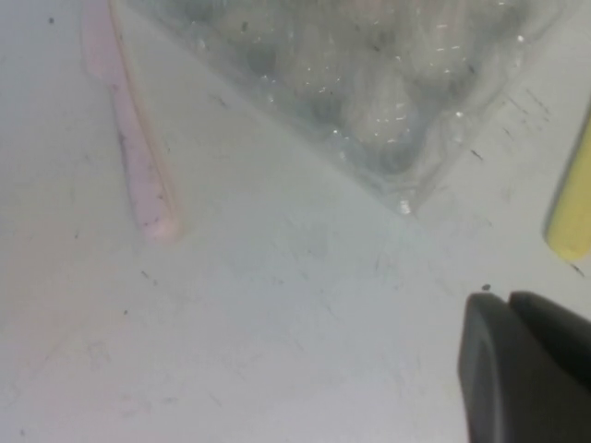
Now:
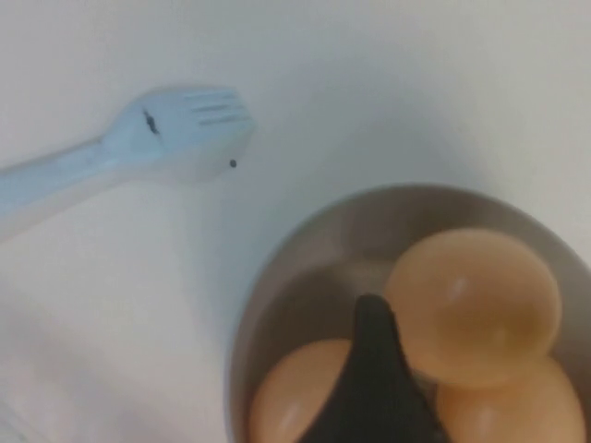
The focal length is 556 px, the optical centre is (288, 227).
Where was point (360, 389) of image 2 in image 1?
on the gripper
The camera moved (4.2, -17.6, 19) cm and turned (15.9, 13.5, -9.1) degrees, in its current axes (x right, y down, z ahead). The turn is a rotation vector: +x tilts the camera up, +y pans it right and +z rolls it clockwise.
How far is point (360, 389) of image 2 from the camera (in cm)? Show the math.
Match in image 1: it moves with the camera, so can't triangulate
Depth ≈ 7.7 cm
